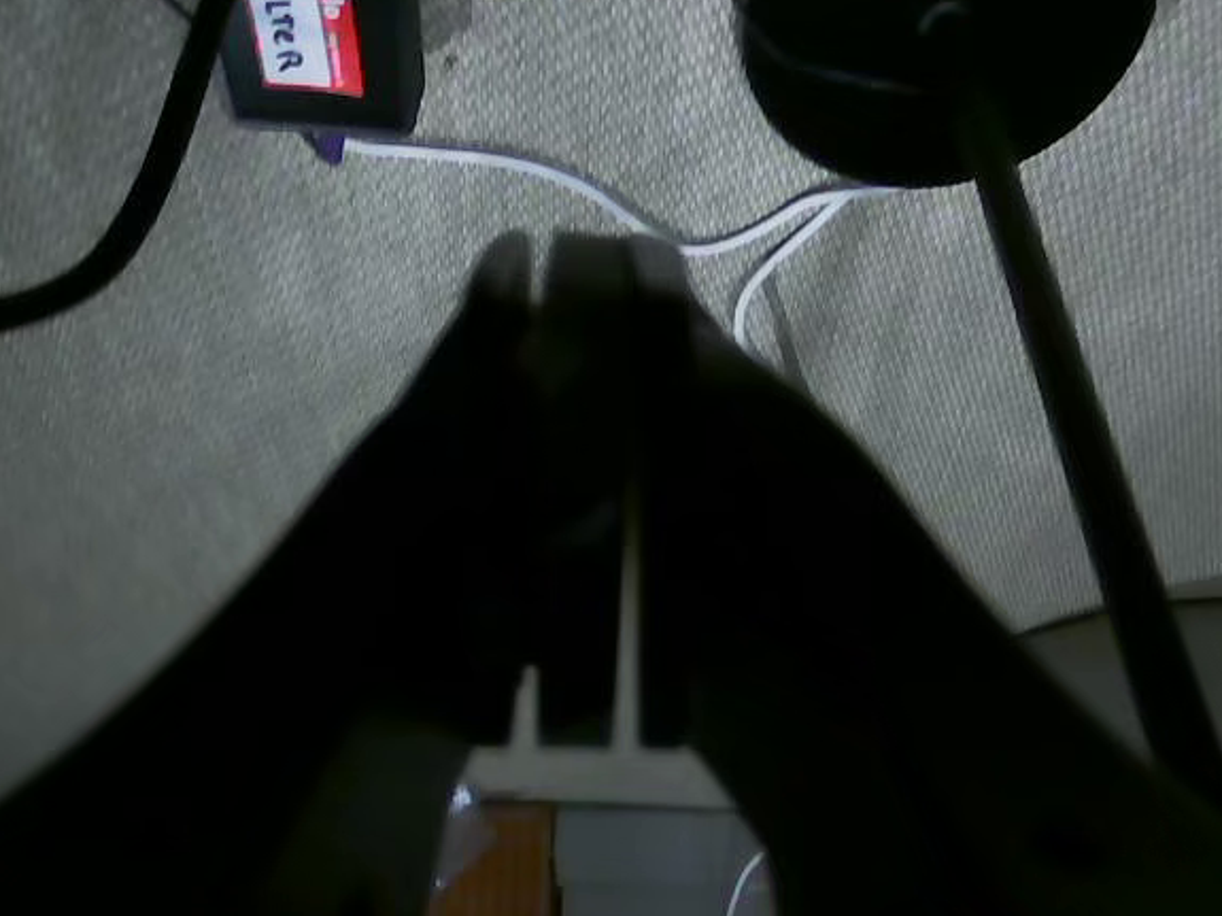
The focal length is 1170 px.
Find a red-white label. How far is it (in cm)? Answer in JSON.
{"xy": [315, 26], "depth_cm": 51.7}
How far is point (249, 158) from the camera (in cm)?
68.5
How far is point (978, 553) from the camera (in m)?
1.014
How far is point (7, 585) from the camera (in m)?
1.060
